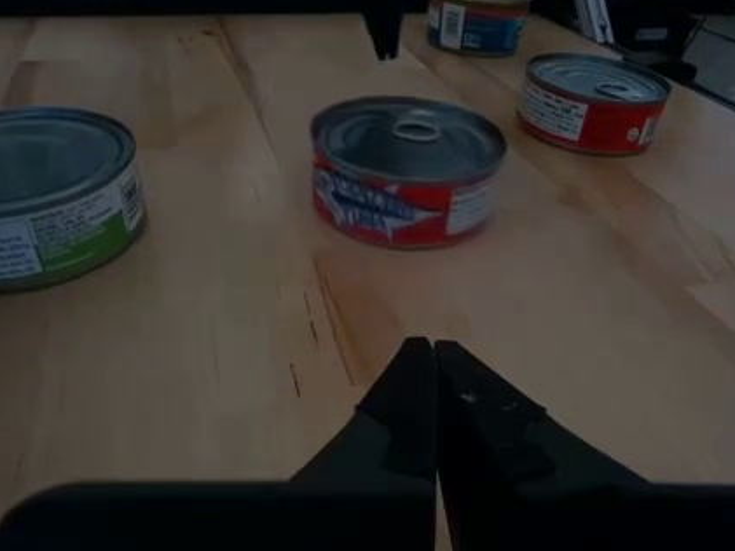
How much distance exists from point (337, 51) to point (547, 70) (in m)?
0.178

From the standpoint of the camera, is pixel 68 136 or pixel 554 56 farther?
pixel 554 56

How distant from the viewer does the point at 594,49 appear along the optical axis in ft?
1.621

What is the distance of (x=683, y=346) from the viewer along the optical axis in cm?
19.5

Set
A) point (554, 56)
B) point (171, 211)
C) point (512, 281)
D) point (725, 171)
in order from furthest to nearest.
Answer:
point (554, 56) > point (725, 171) > point (171, 211) > point (512, 281)

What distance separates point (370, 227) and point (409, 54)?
26.5 centimetres

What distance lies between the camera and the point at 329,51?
0.436 m

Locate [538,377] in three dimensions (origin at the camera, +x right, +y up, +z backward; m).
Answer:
(0.055, -0.033, -0.179)

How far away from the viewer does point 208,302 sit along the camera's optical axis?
0.657 ft

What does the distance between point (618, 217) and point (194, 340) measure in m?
0.198

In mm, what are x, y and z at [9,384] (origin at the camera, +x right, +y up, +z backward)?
(-103, -32, -167)

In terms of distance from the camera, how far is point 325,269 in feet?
0.717

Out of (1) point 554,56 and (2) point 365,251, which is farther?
(1) point 554,56

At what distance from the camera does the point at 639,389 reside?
177 millimetres

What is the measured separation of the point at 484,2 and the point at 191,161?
277 millimetres

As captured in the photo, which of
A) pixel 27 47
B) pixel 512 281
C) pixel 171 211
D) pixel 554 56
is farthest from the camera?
pixel 27 47

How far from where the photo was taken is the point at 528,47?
483 mm

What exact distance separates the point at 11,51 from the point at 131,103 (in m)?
0.134

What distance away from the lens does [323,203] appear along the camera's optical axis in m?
0.240

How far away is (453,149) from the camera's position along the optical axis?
23.2 cm

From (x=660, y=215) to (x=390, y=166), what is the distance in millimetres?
142

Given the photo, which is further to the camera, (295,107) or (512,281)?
(295,107)

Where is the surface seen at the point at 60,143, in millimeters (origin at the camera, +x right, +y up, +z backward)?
(-119, 51, -222)
